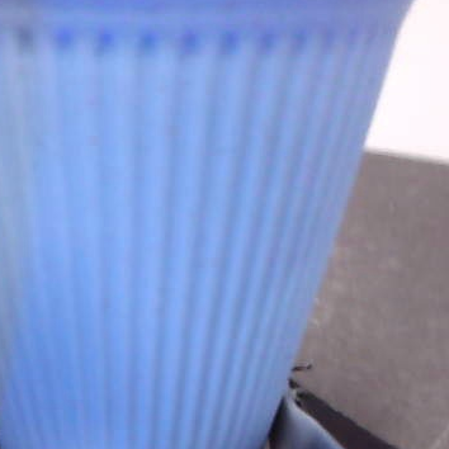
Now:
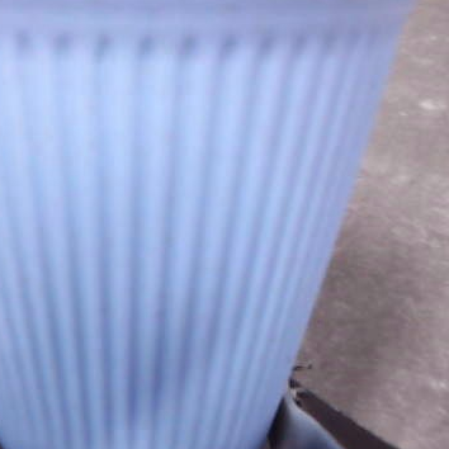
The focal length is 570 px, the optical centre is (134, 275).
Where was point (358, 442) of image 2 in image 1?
on the gripper
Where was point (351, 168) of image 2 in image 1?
moved
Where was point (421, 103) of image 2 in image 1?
hidden
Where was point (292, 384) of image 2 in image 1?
on the gripper
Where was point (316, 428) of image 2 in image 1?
on the gripper
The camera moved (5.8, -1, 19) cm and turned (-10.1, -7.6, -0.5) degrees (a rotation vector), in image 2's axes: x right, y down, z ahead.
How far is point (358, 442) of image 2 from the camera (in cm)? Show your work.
Same point in image 1: it moves with the camera, so can't triangulate
Depth ≈ 9.7 cm
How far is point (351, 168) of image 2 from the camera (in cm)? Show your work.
Same point in image 1: it moved, so can't triangulate
Depth ≈ 7.4 cm
